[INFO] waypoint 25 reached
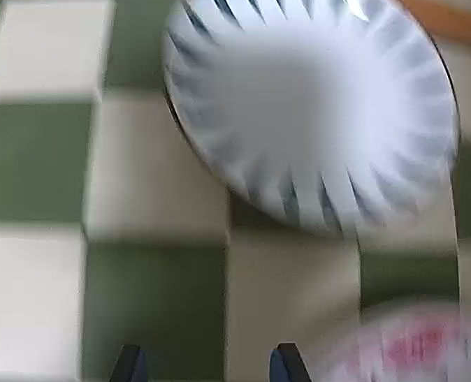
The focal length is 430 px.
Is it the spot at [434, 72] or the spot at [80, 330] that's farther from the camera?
The spot at [434, 72]

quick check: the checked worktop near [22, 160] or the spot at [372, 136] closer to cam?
The checked worktop near [22, 160]

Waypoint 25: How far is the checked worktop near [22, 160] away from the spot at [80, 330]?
About 100 mm

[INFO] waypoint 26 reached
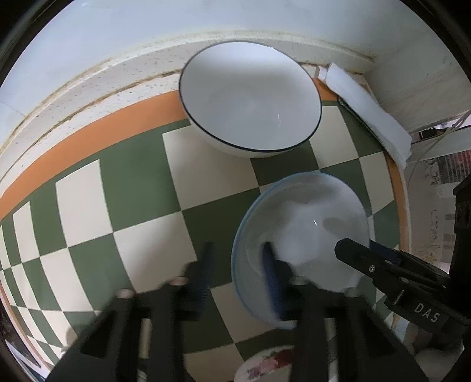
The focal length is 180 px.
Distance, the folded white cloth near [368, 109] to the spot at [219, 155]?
About 242 mm

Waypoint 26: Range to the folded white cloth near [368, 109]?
About 199 mm

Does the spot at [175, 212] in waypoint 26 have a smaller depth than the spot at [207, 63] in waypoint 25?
Yep

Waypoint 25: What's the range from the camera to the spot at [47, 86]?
About 235 mm

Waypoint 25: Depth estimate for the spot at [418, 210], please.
About 254 mm

